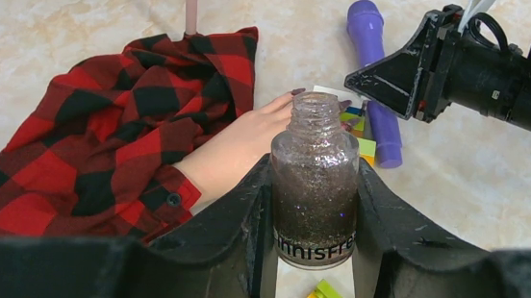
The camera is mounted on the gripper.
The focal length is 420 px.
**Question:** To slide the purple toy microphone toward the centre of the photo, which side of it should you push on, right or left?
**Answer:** Right.

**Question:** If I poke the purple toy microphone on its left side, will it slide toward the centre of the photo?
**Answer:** No.

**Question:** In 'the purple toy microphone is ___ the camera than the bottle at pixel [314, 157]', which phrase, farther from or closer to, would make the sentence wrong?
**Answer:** Closer to.

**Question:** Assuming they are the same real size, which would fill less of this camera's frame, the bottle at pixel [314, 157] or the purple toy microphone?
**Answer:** The purple toy microphone.

